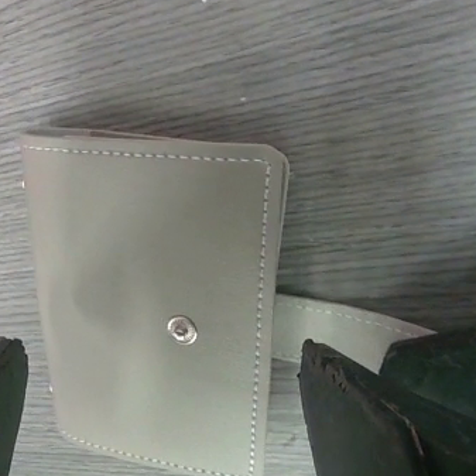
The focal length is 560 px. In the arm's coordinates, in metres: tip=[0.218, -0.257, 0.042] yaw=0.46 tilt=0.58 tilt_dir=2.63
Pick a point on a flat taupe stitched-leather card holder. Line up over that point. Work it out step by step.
Flat taupe stitched-leather card holder: at (146, 315)
Spot straight below the gripper: (178, 334)
Offset right in the image ~ -0.010 m
Offset up in the image ~ 0.004 m
Image right, in the arm's axes = (cos(yaw), sin(yaw)) = (cos(0.46), sin(0.46)) = (0.896, 0.444)
Image up, in the arm's axes = (-sin(yaw), cos(yaw)) = (-0.444, 0.896)
Move = offset right * image right + offset up * image up = -0.010 * (0.896, 0.444) + 0.004 * (-0.444, 0.896) = (-0.011, -0.001) m
Goal = tip + move = (0.218, -0.257) + (-0.011, -0.001) = (0.207, -0.258) m
Distance to move = sqrt((-0.011)**2 + (-0.001)**2) = 0.011 m
Lined up before moving (within 0.02 m)? 0.011 < 0.02, so yes
